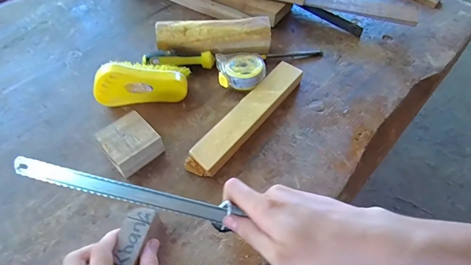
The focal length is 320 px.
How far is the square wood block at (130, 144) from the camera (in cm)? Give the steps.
Edge pixels: (108, 159), (152, 128)
Physical size across the view ≈ 6.8 cm
Size in pixels = √((152 − 108)² + (159 − 128)²) = 54 px
Depth = focal length × physical size / size in pixels = 320 × 6.8 / 54 = 40.3 cm
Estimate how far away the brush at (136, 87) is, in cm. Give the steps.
Edge pixels: (93, 84), (187, 84)
Physical size across the view ≈ 13.2 cm
Size in pixels = 187 − 93 = 94 px
Depth = focal length × physical size / size in pixels = 320 × 13.2 / 94 = 44.9 cm
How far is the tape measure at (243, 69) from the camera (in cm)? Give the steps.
Edge pixels: (216, 66), (265, 66)
Physical size across the view ≈ 7.6 cm
Size in pixels = 265 − 216 = 49 px
Depth = focal length × physical size / size in pixels = 320 × 7.6 / 49 = 49.6 cm
